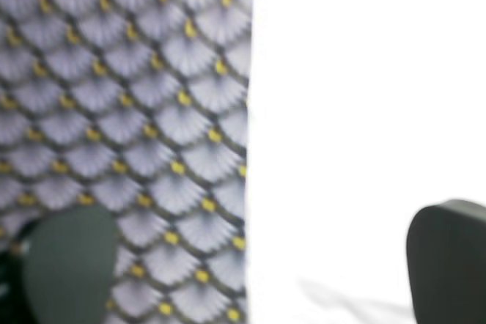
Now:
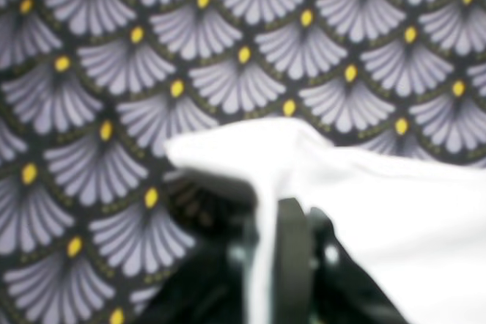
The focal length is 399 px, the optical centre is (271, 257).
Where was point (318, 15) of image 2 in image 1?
out of view
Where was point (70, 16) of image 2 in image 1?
out of view
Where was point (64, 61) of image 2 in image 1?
out of view
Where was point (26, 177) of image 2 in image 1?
out of view
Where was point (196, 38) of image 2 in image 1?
out of view
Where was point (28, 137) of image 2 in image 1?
out of view
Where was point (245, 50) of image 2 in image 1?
out of view
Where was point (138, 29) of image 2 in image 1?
out of view
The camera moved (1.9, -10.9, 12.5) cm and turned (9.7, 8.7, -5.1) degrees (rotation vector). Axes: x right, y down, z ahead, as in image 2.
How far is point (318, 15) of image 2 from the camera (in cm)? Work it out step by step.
In image 1: out of view, so can't triangulate
Depth: about 14.8 cm
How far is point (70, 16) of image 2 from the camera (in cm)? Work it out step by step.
In image 1: out of view, so can't triangulate
Depth: about 14.4 cm
